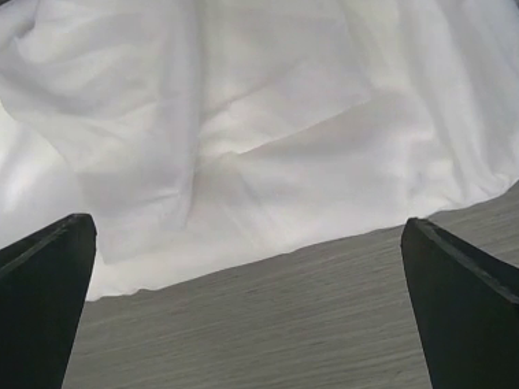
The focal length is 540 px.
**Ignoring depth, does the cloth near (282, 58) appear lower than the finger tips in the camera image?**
no

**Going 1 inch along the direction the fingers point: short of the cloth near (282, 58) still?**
yes

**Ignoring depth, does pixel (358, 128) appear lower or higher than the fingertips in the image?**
higher

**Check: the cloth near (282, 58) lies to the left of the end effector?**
no

